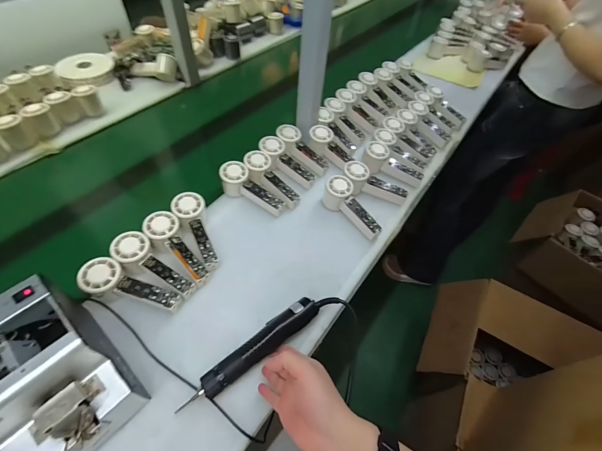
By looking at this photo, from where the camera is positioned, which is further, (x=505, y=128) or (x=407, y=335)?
(x=407, y=335)

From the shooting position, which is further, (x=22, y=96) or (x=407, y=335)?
(x=407, y=335)

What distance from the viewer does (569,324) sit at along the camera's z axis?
0.960 m

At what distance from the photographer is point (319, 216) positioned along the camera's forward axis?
2.075ft

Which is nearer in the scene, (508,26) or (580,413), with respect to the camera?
(580,413)

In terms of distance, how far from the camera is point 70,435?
331 mm

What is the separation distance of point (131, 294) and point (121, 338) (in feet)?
0.213

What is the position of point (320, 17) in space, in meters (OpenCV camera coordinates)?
(0.037, -0.390, 0.555)

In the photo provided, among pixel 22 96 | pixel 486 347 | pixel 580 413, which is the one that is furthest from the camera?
pixel 486 347

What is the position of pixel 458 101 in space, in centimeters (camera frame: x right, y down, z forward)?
(52.2, -41.1, 99.0)

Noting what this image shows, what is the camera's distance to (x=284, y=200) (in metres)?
0.620

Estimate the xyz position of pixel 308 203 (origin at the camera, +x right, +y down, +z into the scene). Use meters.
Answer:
(0.016, -0.048, 0.650)

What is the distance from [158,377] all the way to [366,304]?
0.858 meters

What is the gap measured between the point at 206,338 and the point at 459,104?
101.8cm

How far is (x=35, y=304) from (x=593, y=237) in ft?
5.311

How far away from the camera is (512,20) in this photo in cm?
133.2

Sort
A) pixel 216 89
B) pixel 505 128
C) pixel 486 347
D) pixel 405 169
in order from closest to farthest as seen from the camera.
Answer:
pixel 405 169 < pixel 505 128 < pixel 216 89 < pixel 486 347

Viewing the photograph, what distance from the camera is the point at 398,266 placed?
1.405 metres

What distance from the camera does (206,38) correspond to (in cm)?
97.1

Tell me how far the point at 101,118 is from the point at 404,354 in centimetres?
135.9

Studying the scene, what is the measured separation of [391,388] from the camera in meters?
1.228

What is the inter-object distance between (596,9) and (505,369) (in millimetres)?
1132

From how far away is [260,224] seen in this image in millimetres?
600
